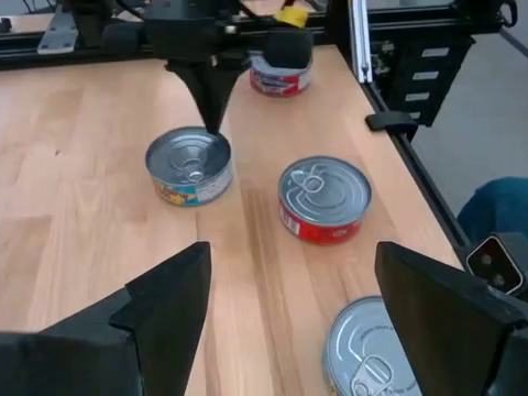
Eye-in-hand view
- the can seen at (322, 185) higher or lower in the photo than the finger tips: higher
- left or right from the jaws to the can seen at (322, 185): right
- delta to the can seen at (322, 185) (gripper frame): 4.6 cm to the right, 4.4 cm down and 22.2 cm forward
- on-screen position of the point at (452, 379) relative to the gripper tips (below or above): below
